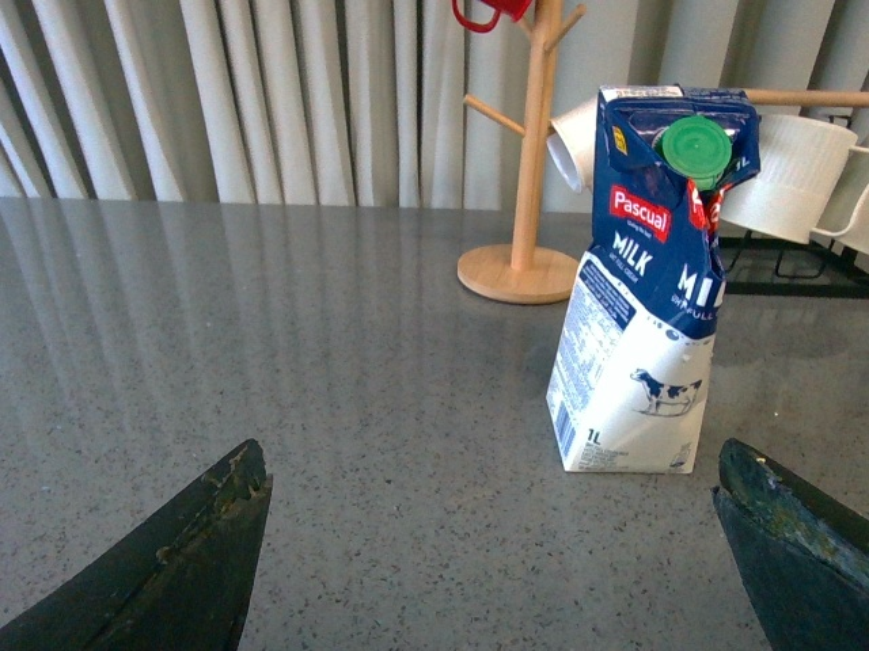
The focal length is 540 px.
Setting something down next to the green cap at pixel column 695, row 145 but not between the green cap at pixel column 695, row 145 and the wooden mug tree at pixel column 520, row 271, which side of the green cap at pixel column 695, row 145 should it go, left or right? Right.
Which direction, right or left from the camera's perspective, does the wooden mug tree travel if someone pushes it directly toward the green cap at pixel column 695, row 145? Right.
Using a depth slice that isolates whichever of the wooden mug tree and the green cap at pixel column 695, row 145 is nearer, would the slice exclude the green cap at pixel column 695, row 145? No.
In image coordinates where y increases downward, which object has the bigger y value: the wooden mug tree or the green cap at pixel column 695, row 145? The wooden mug tree.
